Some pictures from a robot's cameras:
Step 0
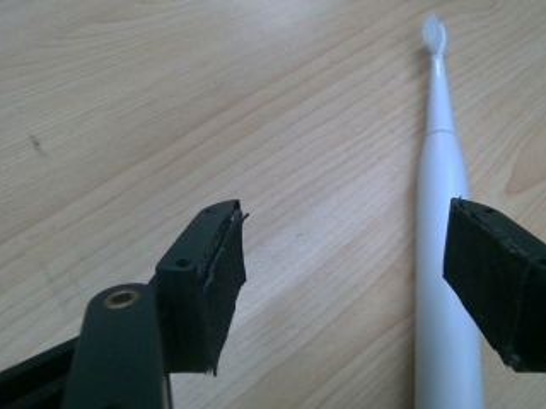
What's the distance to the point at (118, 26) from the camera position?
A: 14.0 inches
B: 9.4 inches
B: 9.4 inches
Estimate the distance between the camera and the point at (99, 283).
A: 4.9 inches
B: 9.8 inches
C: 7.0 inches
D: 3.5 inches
C: 7.0 inches
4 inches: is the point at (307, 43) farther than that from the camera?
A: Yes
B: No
A: Yes
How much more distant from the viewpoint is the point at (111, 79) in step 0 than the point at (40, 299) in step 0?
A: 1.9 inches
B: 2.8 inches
A: 1.9 inches
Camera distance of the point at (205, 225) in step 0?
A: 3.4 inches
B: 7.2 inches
A: 3.4 inches
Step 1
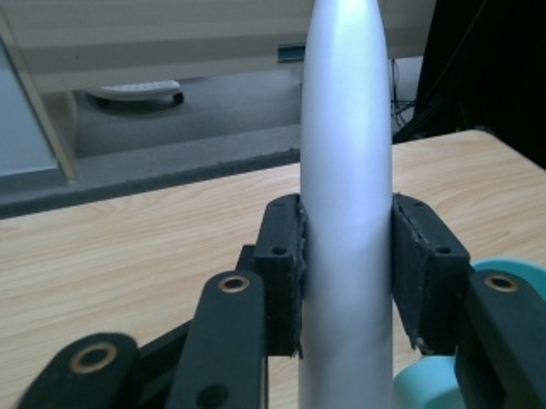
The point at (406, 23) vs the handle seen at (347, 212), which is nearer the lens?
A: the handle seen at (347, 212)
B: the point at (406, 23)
A: the handle seen at (347, 212)
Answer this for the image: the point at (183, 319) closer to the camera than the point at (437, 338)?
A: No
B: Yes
A: No
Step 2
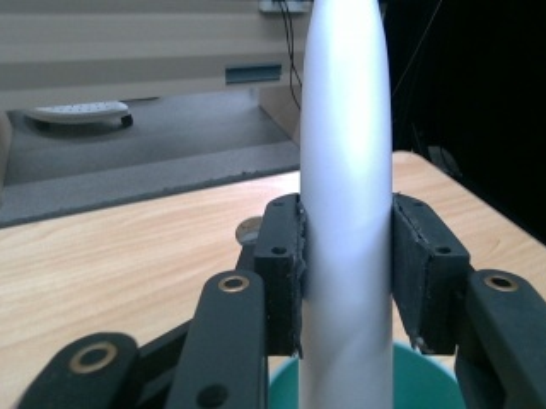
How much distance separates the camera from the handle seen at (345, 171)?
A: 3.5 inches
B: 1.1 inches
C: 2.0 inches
A: 3.5 inches
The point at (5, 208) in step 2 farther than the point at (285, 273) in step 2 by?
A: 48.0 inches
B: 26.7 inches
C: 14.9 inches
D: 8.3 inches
A: 48.0 inches
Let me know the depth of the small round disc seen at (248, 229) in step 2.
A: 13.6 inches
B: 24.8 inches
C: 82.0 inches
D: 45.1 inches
A: 13.6 inches
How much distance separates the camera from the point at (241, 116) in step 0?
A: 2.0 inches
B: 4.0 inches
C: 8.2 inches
C: 8.2 inches
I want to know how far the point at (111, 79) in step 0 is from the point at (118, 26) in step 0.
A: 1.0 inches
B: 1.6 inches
B: 1.6 inches
